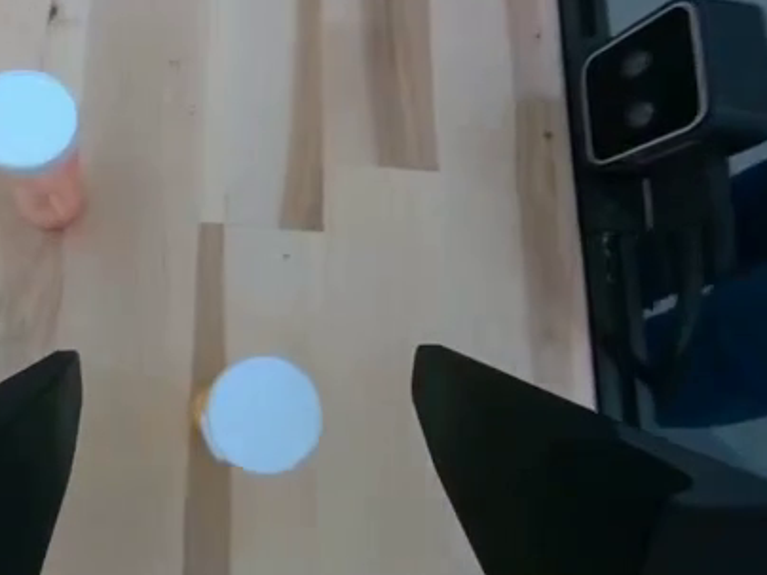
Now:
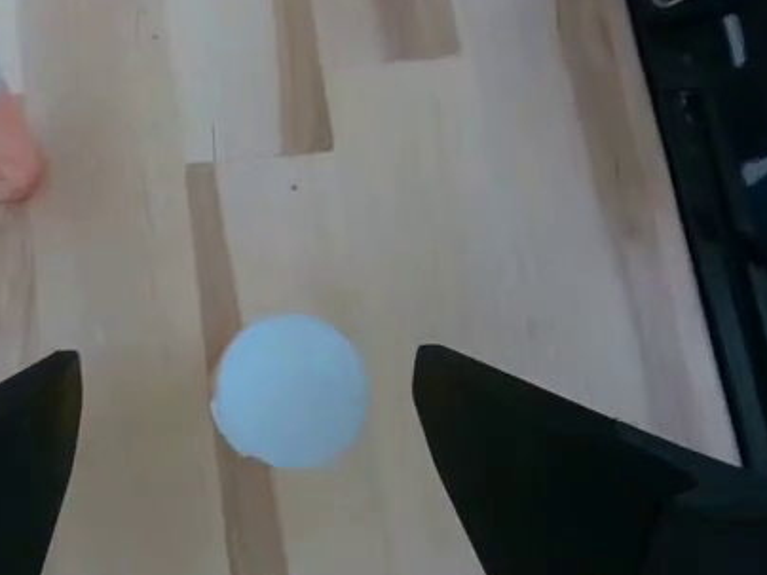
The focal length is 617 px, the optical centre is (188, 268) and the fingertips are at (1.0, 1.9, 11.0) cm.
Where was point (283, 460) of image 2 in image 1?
[254, 464]
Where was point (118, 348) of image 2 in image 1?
[121, 369]
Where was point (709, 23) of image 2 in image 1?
[632, 181]
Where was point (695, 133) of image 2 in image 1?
[611, 266]
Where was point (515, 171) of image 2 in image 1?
[465, 274]
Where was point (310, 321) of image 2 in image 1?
[286, 365]
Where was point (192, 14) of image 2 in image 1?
[225, 99]
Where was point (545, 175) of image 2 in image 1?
[488, 281]
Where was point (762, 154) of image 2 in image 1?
[662, 295]
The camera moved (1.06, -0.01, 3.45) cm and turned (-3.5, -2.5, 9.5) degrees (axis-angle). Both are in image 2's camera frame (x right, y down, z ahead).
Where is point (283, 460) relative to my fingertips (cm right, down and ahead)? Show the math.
Same point in image 1: (254, 464)
Lens distortion: small
Corrected for the turn = (254, 464) rotated by (3.5, 2.5, -9.5) degrees = (308, 409)
Parallax in y = 409 - 460 = -51 px
Pixels from centre = 409 - 268 = 141 px
Depth = (focal length * move down - pixels from centre * move ahead) / parallax = (617 * (-0.01) - 141 * 3.45) / (-51) = (-6.17 - 486.45) / (-51) = -492.62 / (-51) = 9.7 cm
Right of the camera = (x - centre x) * depth / focal length = (283 - 188) * 9.7 / 617 = 1.5 cm
Down from the camera = (y - centre y) * depth / focal length = (460 - 268) * 9.7 / 617 = 3.0 cm
From the fingertips = (right, down, depth) - fingertips = (1.5, 3.0, 9.7) - (1.0, 1.9, 11.0) = (0.5, 1.1, -1.3) cm
Would closing now pinch that exact spot? yes
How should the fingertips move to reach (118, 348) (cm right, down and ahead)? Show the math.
Same point in image 1: (121, 369)
Lens distortion: small
Corrected for the turn = (121, 369) rotated by (3.5, 2.5, -9.5) degrees = (163, 338)
Parallax in x = 163 - 118 = 45 px
Pixels from centre = 163 - 188 = -25 px
Depth = (focal length * move right - pixels from centre * move ahead) / parallax = (617 * 1.06 - (-25) * 3.45) / 45 = (654.02 - (-86.25)) / 45 = 740.27 / 45 = 16.5 cm
Right of the camera = (x - centre x) * depth / focal length = (118 - 188) * 16.5 / 617 = -1.9 cm
Down from the camera = (y - centre y) * depth / focal length = (348 - 268) * 16.5 / 617 = 2.1 cm
From the fingertips = (right, down, depth) - fingertips = (-1.9, 2.1, 16.5) - (1.0, 1.9, 11.0) = (-2.9, 0.2, 5.5) cm
Would closing now pinch that exact spot? no
